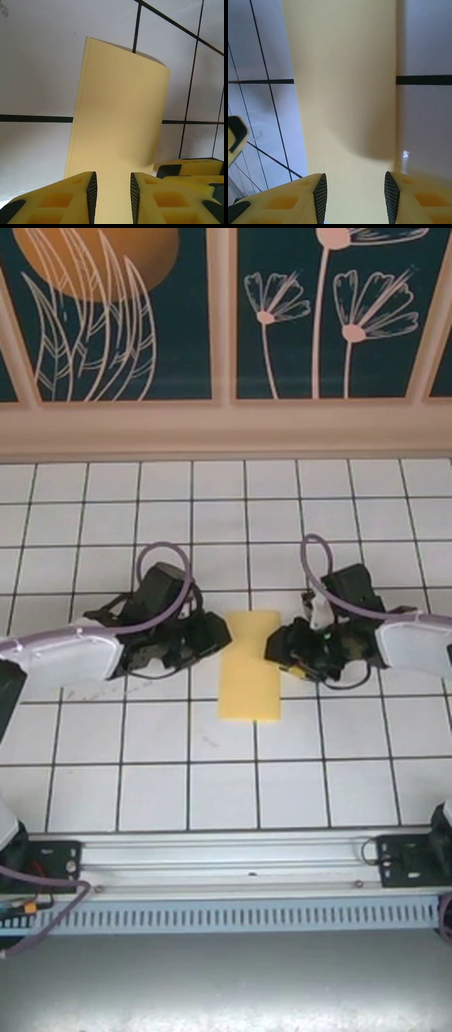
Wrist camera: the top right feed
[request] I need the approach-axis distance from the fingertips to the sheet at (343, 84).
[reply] 3.9 centimetres.
